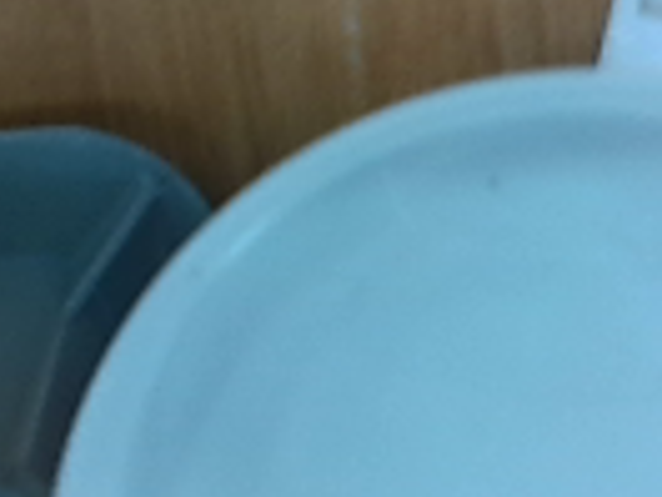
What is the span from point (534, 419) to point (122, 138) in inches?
5.28

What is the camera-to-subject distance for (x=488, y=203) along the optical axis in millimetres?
97

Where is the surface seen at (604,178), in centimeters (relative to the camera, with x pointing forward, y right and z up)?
(9.6, 1.7, 0.4)

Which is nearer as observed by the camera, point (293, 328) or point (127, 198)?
point (293, 328)

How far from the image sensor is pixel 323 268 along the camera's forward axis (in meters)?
0.10

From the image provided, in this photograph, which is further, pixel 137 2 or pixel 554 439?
pixel 137 2

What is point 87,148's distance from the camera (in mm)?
212

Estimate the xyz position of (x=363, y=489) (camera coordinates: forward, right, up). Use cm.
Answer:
(10.0, 0.2, -1.6)

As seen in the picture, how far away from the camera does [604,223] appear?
98 millimetres

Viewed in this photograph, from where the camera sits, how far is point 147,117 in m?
0.22

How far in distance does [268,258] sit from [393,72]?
12.8 cm

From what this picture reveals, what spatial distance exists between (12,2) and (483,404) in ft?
0.45

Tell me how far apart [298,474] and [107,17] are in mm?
130

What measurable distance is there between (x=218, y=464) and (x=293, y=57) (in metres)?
0.13

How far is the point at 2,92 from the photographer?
0.22 meters

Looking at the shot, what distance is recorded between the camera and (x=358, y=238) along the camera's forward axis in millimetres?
97

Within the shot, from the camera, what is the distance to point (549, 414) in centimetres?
10.0

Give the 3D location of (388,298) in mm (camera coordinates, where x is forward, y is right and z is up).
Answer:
(99, 4, -3)

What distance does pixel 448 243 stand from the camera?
9.8 cm
